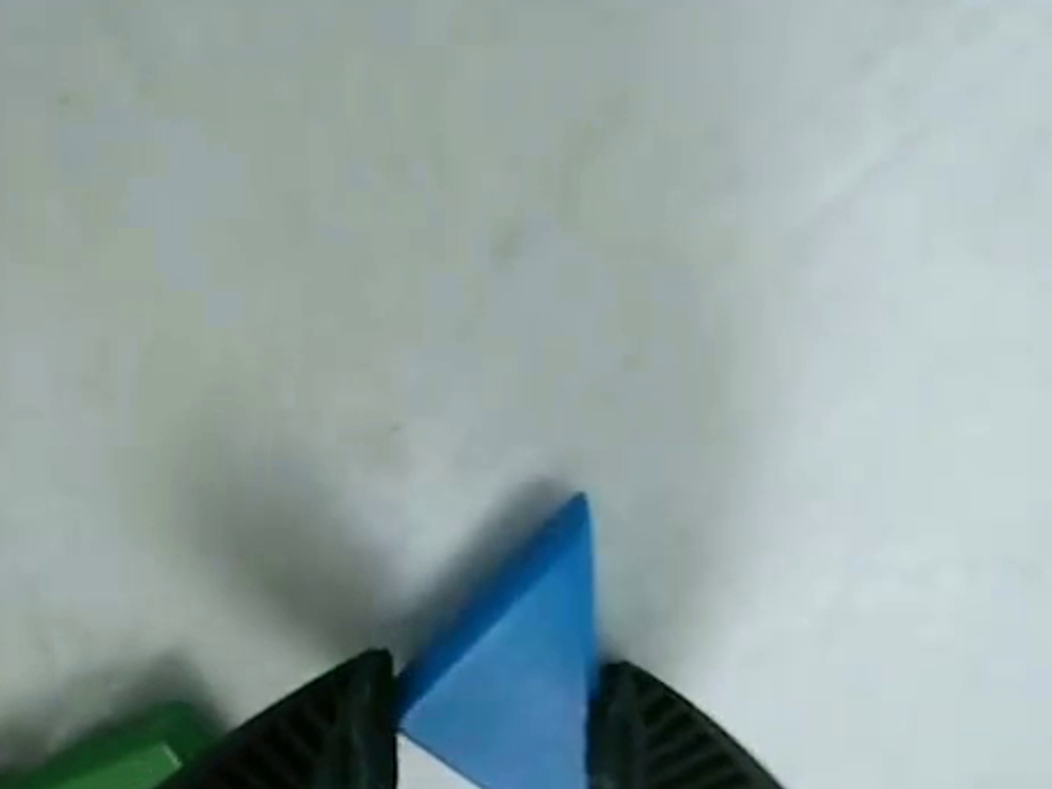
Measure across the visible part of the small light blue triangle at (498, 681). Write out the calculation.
Real size: about 2.3 cm
Endpoints: (397, 684), (595, 679)
Apparent size = sqrt((595 - 397)^2 + (684 - 679)^2) = 198 px
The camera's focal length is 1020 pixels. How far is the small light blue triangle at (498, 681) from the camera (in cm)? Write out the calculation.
Distance from the camera = focal length * real size / apparent size = 1020 * 2.3 / 198 = 11.8 cm
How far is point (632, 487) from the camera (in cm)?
11.5
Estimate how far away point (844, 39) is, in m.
0.09
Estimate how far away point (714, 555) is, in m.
0.12
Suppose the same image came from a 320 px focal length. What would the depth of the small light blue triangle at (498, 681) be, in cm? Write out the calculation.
Distance from the camera = focal length * real size / apparent size = 320 * 2.3 / 198 = 3.7 cm
